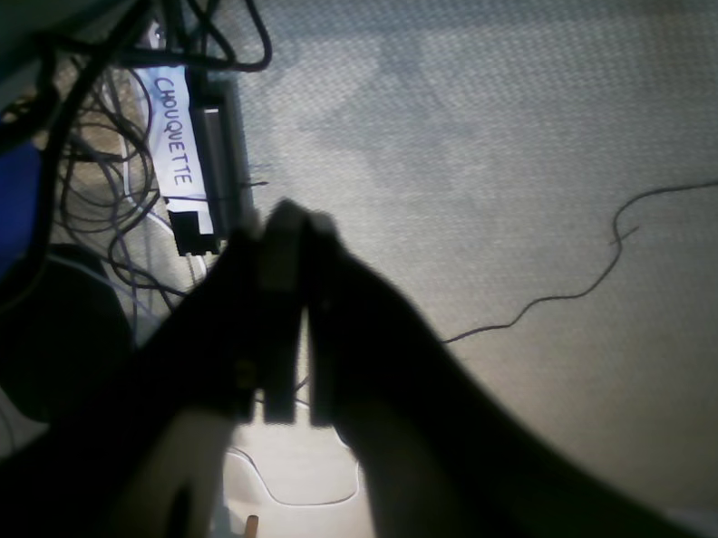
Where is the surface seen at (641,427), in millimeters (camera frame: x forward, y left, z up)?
(1098, -572, -328)

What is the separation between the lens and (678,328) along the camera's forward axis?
93.8cm

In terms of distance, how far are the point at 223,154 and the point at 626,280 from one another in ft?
2.180

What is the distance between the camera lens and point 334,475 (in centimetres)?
109.4

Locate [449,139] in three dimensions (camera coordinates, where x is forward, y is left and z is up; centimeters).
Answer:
(68.2, -11.5, 17.1)

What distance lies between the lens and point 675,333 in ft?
3.106

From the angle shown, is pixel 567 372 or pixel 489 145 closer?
pixel 489 145

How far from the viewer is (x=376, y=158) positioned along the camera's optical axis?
68.4 cm

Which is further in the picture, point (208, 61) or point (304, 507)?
point (304, 507)

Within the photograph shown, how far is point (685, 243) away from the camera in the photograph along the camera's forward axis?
2.718 ft

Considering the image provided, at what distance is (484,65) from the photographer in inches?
24.93

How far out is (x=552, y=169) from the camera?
2.391ft

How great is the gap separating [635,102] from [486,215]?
0.733ft

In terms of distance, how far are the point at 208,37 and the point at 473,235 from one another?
0.458 m

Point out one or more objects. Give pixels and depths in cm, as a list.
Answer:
- carpeted floor [528, 178]: 73.2 cm

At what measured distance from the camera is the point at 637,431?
1.106 m

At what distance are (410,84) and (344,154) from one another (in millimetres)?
118

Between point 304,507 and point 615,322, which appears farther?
point 304,507
